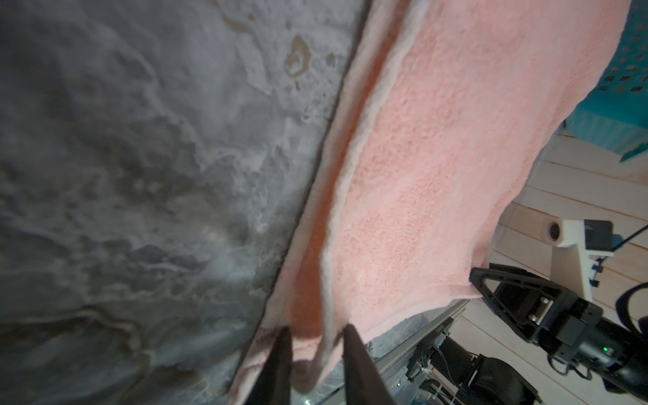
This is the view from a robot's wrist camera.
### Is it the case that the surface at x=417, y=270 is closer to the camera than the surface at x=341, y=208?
no

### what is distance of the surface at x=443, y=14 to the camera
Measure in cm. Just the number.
7.2

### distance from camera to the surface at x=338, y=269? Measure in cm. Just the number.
9.9

